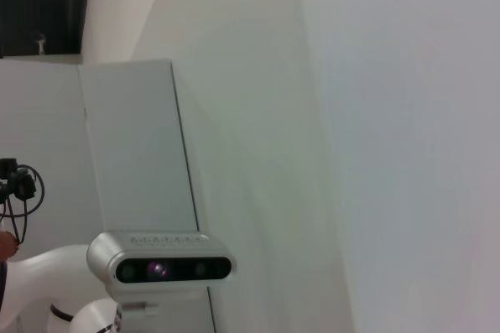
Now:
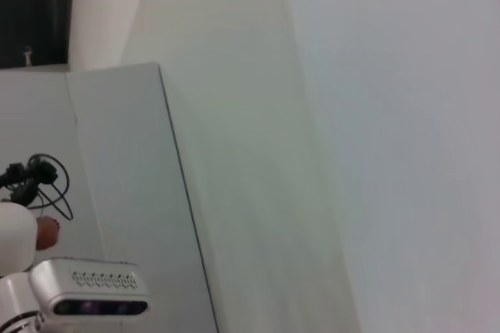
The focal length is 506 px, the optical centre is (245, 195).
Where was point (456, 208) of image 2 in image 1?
[459, 232]
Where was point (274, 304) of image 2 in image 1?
[272, 310]
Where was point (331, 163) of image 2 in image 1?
[337, 175]
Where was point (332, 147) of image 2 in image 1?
[339, 160]
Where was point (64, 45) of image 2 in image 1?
[77, 36]
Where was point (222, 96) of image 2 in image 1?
[232, 100]
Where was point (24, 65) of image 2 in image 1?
[37, 53]
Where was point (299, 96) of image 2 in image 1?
[309, 106]
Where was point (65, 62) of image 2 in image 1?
[77, 52]
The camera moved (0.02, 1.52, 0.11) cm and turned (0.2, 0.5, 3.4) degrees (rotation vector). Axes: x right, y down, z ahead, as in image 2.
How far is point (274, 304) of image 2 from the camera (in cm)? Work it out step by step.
Same point in image 1: (272, 310)
Lens distortion: small
Corrected for the turn = (272, 310) rotated by (-0.2, -0.5, -3.4) degrees = (274, 310)
Parallax in y = 310 − 304 = 6 px, too small to triangulate
Depth ≈ 131.4 cm
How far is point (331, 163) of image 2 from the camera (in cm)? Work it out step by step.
Same point in image 1: (337, 175)
Lens distortion: small
Corrected for the turn = (337, 175) rotated by (-0.2, -0.5, -3.4) degrees = (331, 172)
Parallax in y = 172 − 163 = 9 px, too small to triangulate
Depth ≈ 85.3 cm
